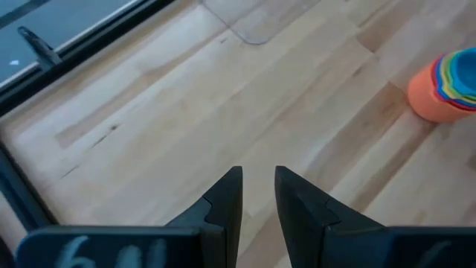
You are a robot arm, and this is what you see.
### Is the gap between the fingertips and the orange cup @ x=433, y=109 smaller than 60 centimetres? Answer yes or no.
yes

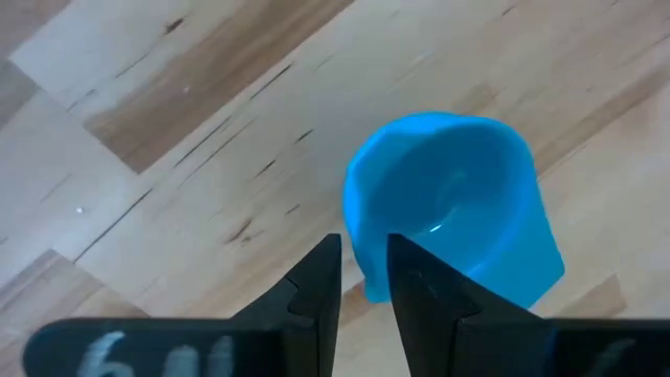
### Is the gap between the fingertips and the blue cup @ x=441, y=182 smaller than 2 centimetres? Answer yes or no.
no

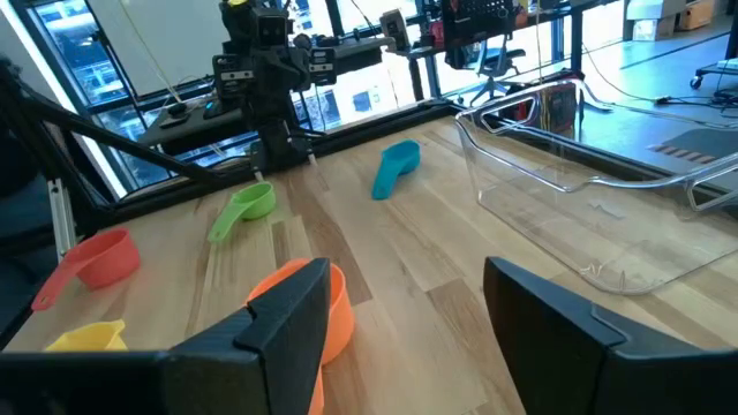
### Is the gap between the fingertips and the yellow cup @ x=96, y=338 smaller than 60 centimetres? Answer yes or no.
yes

